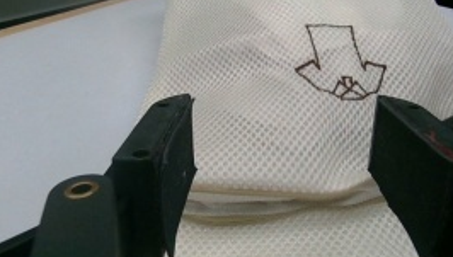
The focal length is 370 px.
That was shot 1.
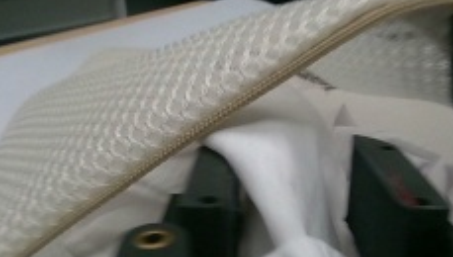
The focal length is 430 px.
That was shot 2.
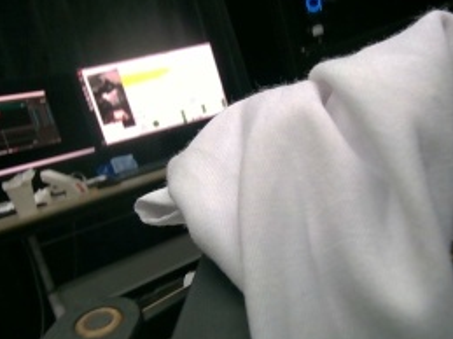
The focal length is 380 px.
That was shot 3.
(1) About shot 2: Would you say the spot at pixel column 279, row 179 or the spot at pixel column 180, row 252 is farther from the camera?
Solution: the spot at pixel column 279, row 179
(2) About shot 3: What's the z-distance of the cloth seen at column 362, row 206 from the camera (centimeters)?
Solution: ~6.0 centimetres
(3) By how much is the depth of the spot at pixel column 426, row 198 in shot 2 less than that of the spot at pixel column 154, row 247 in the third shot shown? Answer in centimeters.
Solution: 174.4 centimetres
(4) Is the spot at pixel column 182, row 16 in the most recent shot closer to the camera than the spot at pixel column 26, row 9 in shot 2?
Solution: no
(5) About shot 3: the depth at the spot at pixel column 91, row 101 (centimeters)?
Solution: ~164.6 centimetres
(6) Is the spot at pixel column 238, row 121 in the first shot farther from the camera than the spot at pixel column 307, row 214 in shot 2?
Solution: yes
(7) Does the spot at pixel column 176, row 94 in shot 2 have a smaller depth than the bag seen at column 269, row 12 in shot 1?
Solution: yes
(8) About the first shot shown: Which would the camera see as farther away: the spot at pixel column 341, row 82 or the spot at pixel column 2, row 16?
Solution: the spot at pixel column 2, row 16
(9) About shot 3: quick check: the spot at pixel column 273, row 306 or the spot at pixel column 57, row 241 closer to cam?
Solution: the spot at pixel column 273, row 306
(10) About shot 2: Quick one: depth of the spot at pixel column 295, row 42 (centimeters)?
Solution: ~9.4 centimetres
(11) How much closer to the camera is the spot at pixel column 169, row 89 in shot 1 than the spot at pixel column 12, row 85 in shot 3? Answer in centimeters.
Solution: 125.4 centimetres
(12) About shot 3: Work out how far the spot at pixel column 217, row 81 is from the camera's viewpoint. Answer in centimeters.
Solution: ~180.8 centimetres
